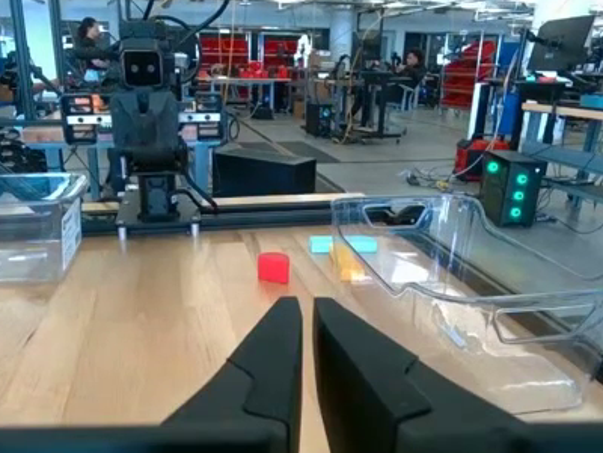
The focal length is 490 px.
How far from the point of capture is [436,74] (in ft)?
17.626

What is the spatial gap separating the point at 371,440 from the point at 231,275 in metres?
0.531

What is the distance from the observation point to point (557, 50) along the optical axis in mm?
3874

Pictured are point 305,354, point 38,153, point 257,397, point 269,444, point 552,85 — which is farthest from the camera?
point 552,85

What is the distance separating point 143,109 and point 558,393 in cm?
49.6

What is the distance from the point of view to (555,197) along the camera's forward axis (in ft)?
13.173

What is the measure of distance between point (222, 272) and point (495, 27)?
5.552m

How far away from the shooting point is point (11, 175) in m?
0.622

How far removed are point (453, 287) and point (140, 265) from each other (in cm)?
38.1

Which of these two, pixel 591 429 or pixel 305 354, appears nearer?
pixel 591 429

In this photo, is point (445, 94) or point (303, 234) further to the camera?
point (445, 94)

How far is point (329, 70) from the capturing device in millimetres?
5189

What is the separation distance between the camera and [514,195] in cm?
343.0

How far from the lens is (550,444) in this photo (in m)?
0.036

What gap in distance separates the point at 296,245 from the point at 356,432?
2.037 feet

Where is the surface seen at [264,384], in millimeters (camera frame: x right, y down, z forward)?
(-5, 22, 66)

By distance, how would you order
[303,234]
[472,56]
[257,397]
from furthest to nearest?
[472,56]
[303,234]
[257,397]

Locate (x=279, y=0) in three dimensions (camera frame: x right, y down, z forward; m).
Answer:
(-0.229, -2.256, 4.924)

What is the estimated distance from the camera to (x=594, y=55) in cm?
377.3

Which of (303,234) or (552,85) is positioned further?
(552,85)

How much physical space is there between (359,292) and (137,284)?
0.256 m

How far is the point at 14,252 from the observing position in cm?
54.2

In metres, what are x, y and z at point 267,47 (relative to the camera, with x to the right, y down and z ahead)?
(-0.361, -1.842, 5.064)
